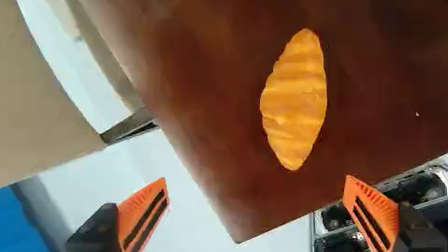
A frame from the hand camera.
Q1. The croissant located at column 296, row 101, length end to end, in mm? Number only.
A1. 139

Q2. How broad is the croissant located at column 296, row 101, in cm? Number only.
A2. 6.6

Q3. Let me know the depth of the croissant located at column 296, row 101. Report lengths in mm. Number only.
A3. 213

